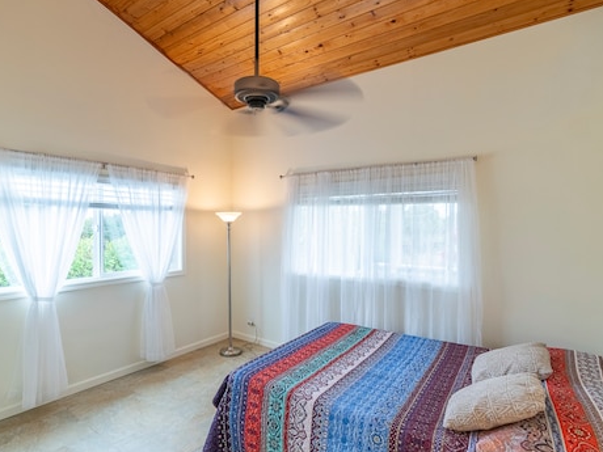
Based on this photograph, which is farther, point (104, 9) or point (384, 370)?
point (104, 9)

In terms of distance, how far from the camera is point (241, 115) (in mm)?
4305

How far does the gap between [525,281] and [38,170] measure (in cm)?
411

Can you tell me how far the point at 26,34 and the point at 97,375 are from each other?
3.14m

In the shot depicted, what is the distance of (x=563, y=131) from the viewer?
9.08 ft

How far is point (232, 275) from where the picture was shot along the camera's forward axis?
4707 millimetres

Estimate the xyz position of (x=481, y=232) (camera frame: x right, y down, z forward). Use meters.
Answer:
(1.51, 0.06, 3.06)

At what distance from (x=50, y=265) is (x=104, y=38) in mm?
2250

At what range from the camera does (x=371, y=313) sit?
351cm

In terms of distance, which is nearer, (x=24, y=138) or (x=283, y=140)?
(x=24, y=138)

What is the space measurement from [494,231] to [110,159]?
3.60 m

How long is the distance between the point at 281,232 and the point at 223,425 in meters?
2.43

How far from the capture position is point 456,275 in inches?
122

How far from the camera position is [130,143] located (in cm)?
351

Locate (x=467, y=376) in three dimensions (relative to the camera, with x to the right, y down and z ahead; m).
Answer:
(1.02, 0.94, 2.24)

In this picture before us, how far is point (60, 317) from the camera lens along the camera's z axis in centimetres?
299

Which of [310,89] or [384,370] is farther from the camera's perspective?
[310,89]

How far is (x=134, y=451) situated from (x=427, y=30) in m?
3.94

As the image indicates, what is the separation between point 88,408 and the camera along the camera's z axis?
281 centimetres

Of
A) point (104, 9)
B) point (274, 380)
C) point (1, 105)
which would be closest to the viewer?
point (274, 380)

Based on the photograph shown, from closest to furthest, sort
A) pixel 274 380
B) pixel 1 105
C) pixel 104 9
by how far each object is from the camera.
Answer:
pixel 274 380 < pixel 1 105 < pixel 104 9

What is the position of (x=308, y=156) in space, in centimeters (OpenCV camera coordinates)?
(6, -79, 401)

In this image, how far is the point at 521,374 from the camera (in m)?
1.91
